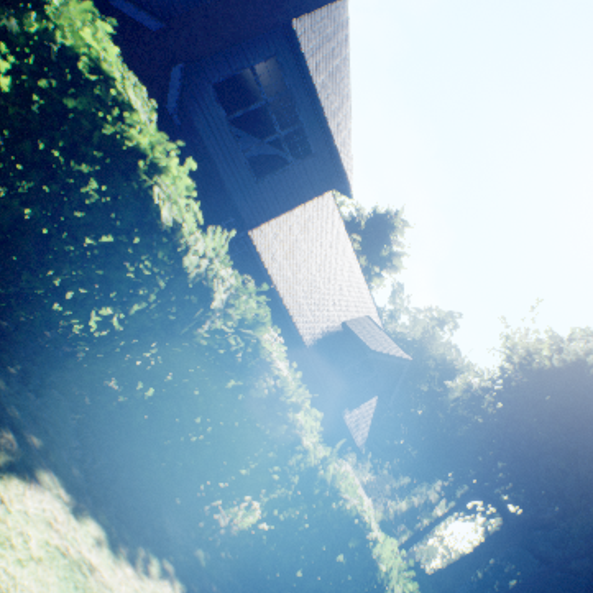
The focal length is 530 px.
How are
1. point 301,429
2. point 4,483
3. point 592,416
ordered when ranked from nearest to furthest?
point 4,483
point 301,429
point 592,416

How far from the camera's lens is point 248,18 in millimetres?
14125

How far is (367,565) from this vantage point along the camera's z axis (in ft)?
31.5

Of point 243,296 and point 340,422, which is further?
point 340,422

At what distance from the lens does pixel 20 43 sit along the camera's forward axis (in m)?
5.10

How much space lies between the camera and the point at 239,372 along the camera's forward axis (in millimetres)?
7086

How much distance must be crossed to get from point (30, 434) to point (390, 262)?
191ft

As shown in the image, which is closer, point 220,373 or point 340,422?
point 220,373

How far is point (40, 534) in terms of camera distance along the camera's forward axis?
165 inches

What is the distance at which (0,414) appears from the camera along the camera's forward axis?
4.70 metres

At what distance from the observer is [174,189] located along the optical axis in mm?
5936

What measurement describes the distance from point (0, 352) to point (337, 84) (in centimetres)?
1423

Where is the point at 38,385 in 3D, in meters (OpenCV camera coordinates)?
(-2.53, 0.93, 5.71)

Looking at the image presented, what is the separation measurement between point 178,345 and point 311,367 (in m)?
12.5

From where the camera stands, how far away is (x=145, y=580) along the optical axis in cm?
518

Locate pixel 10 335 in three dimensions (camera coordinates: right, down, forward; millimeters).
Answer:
(-2732, 432, 5660)

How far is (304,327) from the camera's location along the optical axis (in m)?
18.6

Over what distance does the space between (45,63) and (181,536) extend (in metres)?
5.46

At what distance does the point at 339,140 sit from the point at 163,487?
12255 mm

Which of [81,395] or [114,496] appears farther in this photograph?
[81,395]

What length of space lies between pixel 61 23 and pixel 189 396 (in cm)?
393

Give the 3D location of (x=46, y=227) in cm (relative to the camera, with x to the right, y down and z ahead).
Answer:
(-234, -62, 563)

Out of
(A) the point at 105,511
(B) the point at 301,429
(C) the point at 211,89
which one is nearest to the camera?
(A) the point at 105,511
